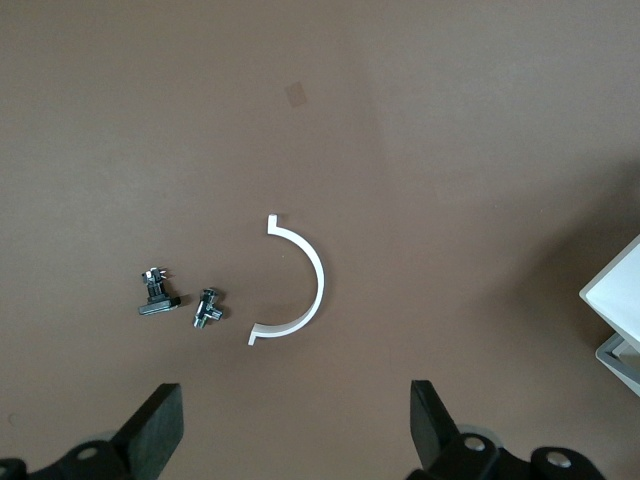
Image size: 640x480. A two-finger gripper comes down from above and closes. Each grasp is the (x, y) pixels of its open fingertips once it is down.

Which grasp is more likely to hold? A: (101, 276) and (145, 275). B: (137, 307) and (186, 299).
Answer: B

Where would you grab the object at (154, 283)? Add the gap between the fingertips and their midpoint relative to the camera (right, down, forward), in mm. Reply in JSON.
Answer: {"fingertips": [[139, 269], [178, 312]], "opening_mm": 85, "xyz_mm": [-243, 70, 571]}

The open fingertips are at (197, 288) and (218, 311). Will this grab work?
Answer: No

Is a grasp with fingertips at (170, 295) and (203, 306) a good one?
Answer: No

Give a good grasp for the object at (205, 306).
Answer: [[194, 303], [230, 314]]

